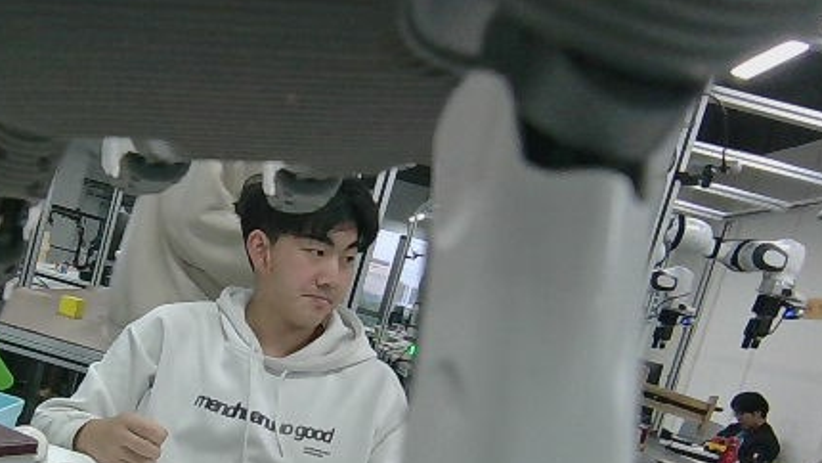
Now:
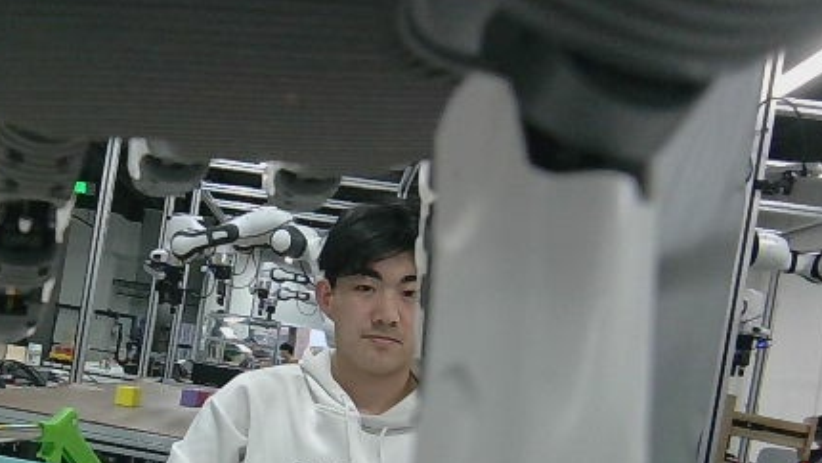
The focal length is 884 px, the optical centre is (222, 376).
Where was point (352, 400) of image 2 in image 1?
[259, 342]
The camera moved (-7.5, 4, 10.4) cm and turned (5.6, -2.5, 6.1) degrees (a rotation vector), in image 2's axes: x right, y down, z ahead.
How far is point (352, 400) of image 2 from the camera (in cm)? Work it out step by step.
Match in image 1: (259, 342)
Lens distortion: small
Without the rotation = (259, 342) rotated by (-5.6, 2.5, -6.1) degrees = (299, 423)
Disparity in x = 299 − 352 = -53 px
Pixels from centre = 299 − 222 = 77 px
Depth = (focal length × move right − pixels from centre × move ahead) / disparity = (884 × (-7.5) − 77 × 10.4) / (-53) = (-6630 − 800.8) / (-53) = -7430.8 / (-53) = 140.2 cm
